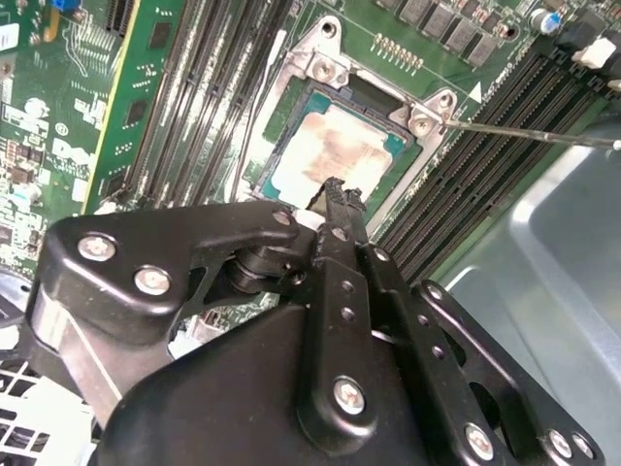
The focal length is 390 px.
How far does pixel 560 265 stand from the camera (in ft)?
0.52

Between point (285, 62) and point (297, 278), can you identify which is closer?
point (297, 278)

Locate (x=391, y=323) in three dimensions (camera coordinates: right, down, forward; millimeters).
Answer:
(21, 23, 95)

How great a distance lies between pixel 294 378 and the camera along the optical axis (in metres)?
0.07

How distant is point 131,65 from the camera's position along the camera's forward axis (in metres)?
0.12

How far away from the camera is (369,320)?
8.4 cm

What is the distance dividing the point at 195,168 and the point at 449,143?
114mm

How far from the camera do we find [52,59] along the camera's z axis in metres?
0.15

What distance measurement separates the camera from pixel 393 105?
0.16 meters

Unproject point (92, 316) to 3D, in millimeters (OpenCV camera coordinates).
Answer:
(-37, 15, 65)

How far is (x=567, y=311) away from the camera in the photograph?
14.6 centimetres

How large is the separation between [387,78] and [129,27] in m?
0.09

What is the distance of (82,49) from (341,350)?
0.15m

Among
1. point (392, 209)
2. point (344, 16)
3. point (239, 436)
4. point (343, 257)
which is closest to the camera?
point (239, 436)

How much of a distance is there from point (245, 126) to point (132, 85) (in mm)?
47

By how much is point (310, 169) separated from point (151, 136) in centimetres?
6.9

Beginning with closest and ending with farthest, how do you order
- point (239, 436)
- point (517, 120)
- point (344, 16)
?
point (239, 436) → point (344, 16) → point (517, 120)

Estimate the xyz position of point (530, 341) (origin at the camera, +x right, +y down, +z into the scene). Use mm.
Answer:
(90, 45, 155)

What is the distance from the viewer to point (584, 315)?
0.460 ft

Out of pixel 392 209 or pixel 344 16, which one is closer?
pixel 344 16

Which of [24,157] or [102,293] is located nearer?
[102,293]

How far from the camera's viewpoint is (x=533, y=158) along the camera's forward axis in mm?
174

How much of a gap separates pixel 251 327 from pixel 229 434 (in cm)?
2.3
